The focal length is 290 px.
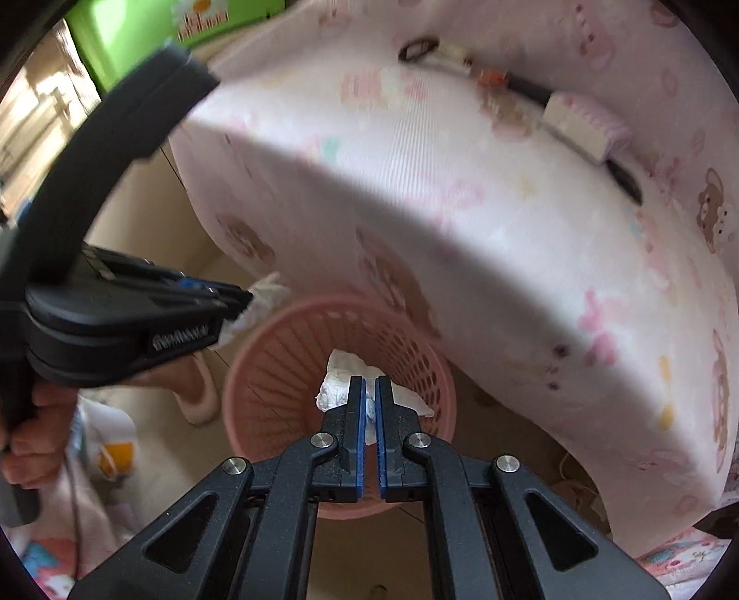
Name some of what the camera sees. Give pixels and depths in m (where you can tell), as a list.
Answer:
- crumpled white tissue (340, 386)
- pink basket (277, 342): 0.329 m

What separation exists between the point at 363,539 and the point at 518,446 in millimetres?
324

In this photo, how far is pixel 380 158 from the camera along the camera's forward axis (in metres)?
0.112

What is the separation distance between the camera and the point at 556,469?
0.402 m

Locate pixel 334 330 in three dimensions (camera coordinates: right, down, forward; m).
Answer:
(-0.047, 0.025, 0.371)

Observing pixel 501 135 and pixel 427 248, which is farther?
pixel 501 135

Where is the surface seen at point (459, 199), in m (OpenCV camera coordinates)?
(0.036, -0.044, 0.102)

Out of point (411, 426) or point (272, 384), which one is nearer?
point (411, 426)

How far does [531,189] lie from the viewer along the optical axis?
108 millimetres

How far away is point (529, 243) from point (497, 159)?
0.054 meters

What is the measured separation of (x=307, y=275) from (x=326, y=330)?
0.076 m

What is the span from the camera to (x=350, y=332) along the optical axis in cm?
37.9

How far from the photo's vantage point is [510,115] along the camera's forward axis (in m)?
0.141

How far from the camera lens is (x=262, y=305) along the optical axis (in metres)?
0.184

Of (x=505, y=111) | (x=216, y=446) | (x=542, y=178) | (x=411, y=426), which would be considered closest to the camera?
(x=411, y=426)

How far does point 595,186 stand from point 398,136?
119mm

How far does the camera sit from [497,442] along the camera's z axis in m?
0.434

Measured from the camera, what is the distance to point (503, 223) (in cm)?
9.8
